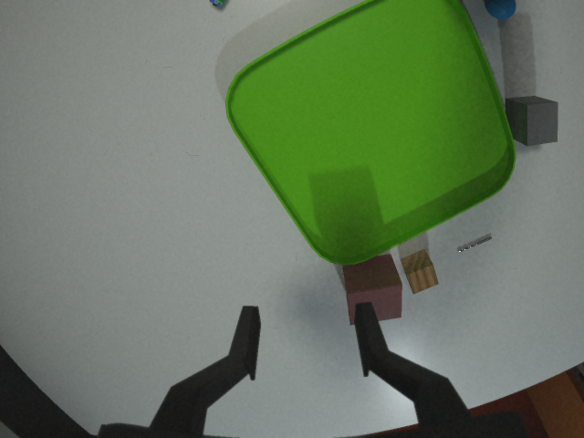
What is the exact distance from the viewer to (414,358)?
0.497m

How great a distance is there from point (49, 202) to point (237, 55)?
13.33 inches

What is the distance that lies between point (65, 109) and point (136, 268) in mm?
238

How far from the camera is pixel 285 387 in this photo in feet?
1.776

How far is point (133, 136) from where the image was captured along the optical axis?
345 mm

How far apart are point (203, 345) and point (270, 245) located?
23.0cm

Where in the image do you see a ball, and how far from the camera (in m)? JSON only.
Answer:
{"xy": [500, 8], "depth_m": 0.232}

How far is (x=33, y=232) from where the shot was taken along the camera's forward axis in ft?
1.362

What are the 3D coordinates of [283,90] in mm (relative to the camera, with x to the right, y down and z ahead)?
(-10, -129, 315)

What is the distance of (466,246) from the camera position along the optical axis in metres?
0.393

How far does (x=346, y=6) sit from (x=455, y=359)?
568 mm

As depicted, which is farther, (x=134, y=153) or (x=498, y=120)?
(x=134, y=153)

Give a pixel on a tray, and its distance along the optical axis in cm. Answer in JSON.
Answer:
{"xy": [375, 125], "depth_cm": 32.7}

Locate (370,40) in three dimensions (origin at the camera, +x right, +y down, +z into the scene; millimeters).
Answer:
(75, -177, 287)

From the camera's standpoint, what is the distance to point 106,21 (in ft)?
0.926

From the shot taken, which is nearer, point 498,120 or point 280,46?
point 280,46

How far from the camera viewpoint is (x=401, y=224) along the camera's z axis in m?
0.378

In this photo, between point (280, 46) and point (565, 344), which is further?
point (565, 344)

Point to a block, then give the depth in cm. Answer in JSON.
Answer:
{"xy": [374, 286], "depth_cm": 35.1}

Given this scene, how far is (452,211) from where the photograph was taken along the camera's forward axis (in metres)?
0.363
